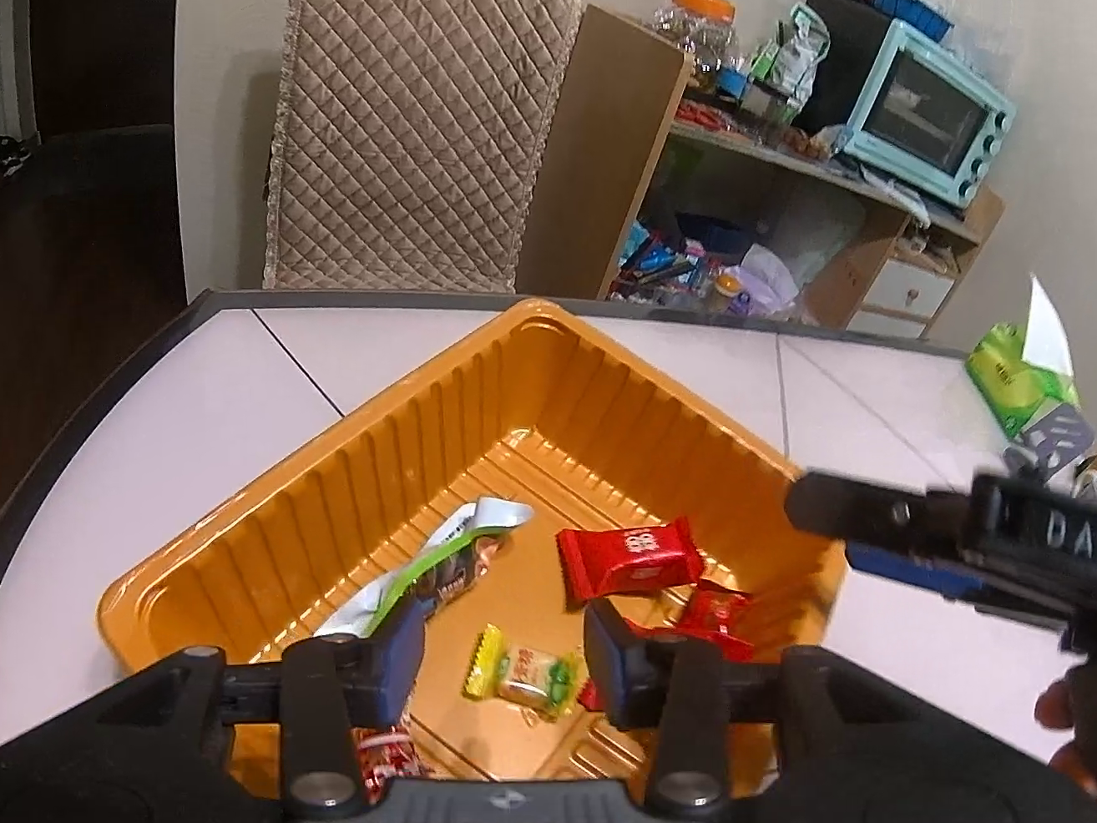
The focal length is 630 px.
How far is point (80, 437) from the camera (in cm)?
29.0
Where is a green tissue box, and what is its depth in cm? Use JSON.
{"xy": [1020, 382], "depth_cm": 52.6}
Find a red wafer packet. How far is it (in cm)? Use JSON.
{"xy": [628, 557], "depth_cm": 28.7}
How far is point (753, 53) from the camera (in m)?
1.014
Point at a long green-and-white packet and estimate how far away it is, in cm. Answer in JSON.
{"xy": [440, 557], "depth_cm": 25.9}
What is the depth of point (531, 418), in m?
0.358
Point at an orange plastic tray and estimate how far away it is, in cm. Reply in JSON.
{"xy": [323, 507], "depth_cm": 24.8}
